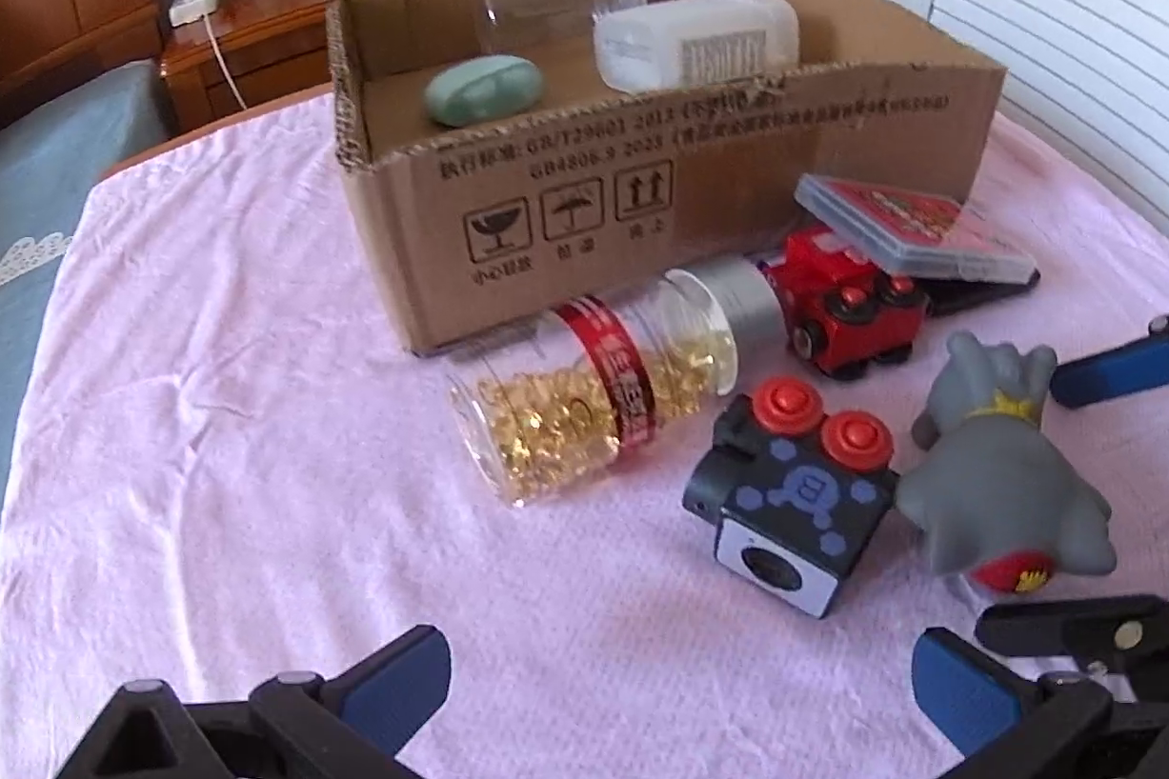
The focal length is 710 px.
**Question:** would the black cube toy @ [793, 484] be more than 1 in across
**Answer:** Yep

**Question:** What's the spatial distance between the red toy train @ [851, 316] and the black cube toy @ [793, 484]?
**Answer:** Straight line: 2.7 in.

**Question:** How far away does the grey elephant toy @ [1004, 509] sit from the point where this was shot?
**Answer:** Approximately 6.3 in.

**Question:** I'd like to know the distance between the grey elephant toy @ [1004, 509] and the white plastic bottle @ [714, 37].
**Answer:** About 9.9 in, straight-line.

